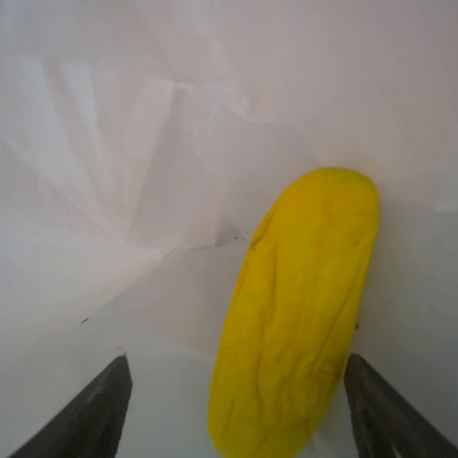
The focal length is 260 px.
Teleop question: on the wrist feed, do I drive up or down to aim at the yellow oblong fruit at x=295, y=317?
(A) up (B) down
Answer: (A)
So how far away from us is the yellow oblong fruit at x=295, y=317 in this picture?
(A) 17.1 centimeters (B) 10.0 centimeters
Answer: (B)
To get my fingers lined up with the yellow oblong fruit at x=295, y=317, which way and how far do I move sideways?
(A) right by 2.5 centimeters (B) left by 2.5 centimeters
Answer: (A)
